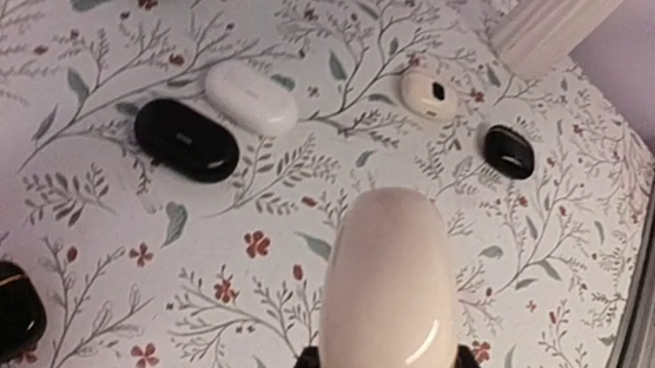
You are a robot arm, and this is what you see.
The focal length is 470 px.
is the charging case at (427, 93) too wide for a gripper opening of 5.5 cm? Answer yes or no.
No.
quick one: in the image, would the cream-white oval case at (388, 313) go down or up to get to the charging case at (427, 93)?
Up.
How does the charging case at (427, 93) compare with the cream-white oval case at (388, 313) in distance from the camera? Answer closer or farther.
Farther.
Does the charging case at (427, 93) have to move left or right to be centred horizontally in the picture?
Left.
